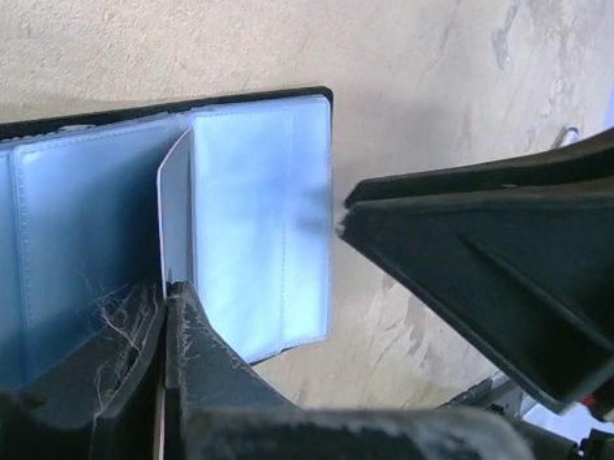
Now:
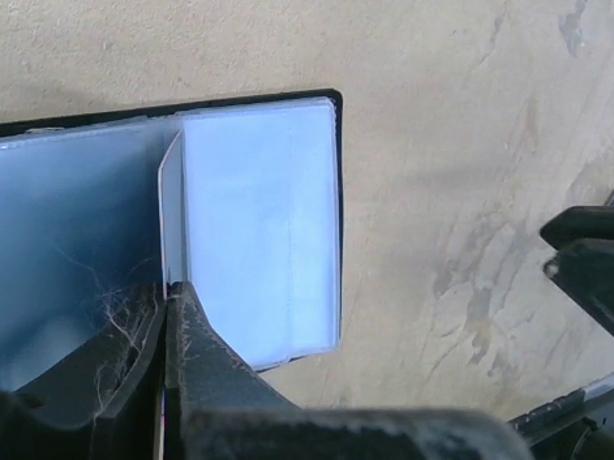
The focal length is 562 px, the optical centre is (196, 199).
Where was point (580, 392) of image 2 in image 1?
[489, 381]
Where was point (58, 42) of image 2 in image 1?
[60, 6]
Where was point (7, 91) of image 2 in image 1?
[4, 56]
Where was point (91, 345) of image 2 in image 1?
on the gripper
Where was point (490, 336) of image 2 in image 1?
[424, 329]
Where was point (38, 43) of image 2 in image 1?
[40, 6]
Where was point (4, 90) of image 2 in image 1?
[1, 54]
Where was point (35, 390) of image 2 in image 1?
on the gripper
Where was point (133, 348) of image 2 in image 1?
on the gripper
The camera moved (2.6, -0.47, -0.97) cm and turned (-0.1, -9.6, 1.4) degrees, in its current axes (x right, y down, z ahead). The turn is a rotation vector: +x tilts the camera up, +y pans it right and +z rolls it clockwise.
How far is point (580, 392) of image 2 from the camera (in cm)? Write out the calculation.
In image 1: (489, 381)
Lens distortion: too large to triangulate
Depth by eye: about 42.3 cm
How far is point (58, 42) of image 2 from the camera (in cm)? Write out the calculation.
In image 1: (60, 6)
Lens distortion: small
With the camera's turn undone = (60, 6) rotated by (0.1, 9.6, -1.4) degrees = (152, 12)
Shift in x = 152 - 58 = 94 px
Pixels from centre = 152 - 196 = -44 px
Depth = (focal length * move right - pixels from centre * move ahead) / shift = (562 * 2.6 - (-44) * (-0.97)) / 94 = (1461.2 - 42.68) / 94 = 1418.52 / 94 = 15.1 cm
